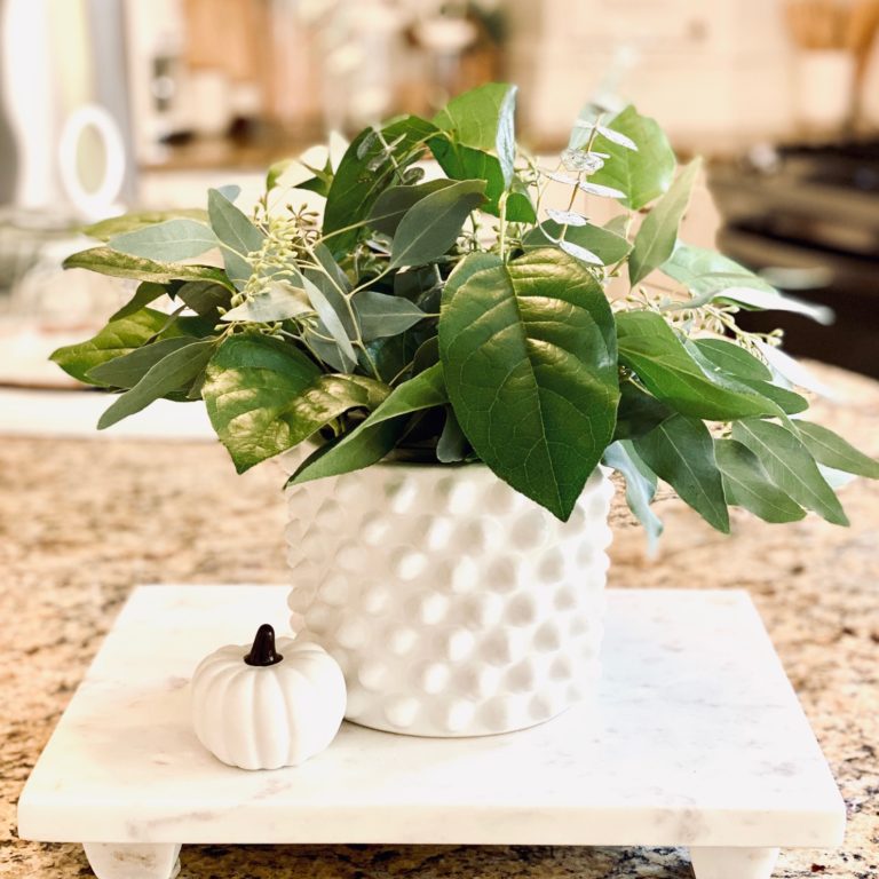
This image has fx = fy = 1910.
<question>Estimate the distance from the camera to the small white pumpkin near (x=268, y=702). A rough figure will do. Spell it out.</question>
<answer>eighty-one centimetres</answer>
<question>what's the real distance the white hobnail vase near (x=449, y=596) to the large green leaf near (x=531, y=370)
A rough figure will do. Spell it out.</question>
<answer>thirteen centimetres</answer>
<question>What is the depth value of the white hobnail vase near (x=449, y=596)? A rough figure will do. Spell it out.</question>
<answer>eighty-four centimetres</answer>
